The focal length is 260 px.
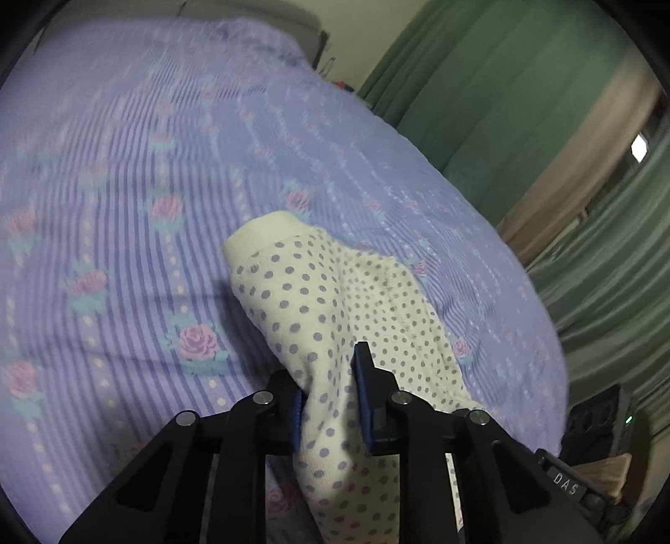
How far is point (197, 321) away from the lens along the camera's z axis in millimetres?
109

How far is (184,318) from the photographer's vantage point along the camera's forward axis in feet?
0.35

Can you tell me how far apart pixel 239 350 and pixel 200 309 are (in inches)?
1.08

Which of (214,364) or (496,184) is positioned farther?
(496,184)

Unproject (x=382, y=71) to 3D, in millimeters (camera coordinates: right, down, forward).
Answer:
(398, -1648, 1459)

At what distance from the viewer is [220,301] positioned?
0.12 m

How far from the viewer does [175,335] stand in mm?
100

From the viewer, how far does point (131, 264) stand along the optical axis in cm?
10.0

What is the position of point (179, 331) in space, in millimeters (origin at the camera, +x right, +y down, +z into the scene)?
(-69, 21, 102)

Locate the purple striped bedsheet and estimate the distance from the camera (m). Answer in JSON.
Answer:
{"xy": [126, 188], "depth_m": 0.112}

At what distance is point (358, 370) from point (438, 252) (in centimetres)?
22.8

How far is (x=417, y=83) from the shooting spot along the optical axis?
4.170 ft

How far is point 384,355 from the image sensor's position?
13.7 cm

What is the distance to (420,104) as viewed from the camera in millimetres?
1315

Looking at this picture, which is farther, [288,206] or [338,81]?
[338,81]

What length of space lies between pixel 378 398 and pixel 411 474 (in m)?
0.04

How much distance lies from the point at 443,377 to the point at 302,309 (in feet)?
0.39

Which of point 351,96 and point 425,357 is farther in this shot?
point 351,96
